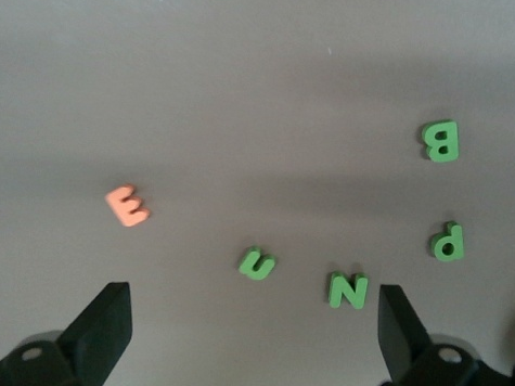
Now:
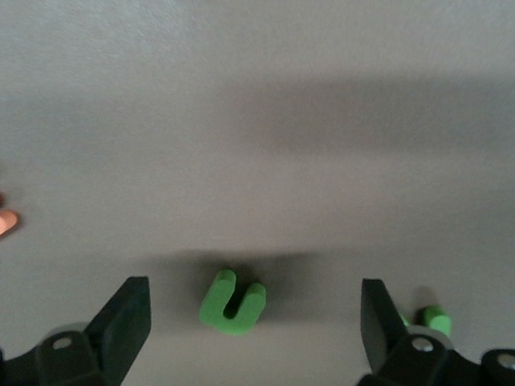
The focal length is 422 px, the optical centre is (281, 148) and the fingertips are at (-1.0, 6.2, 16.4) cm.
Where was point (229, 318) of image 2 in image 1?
[255, 271]
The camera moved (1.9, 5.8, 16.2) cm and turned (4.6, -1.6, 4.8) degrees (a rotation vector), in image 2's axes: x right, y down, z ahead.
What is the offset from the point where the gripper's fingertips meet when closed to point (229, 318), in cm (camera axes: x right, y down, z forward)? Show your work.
In image 1: (255, 271)
Lens distortion: small
With the camera's turn undone = (255, 271) rotated by (-4.6, 1.6, -4.8) degrees = (278, 310)
Parallax in x = 278 − 229 = 49 px
Pixels from centre = 278 − 281 = -3 px
Depth = (focal length × move right − pixels from centre × move ahead) ÷ parallax = (422 × 1.9 − (-3) × 16.2) ÷ 49 = (801.8 − (-48.6)) ÷ 49 = 850.4 ÷ 49 = 17.4 cm
Right of the camera = (x − centre x) × depth ÷ focal length = (229 − 281) × 17.4 ÷ 422 = -2.1 cm
Down from the camera = (y − centre y) × depth ÷ focal length = (318 − 148) × 17.4 ÷ 422 = 7.0 cm
Offset = (right, down, depth) − fingertips = (-2.1, 7.0, 17.4) − (-1.0, 6.2, 16.4) = (-1.1, 0.8, 1.0) cm
Between the fingers? maybe
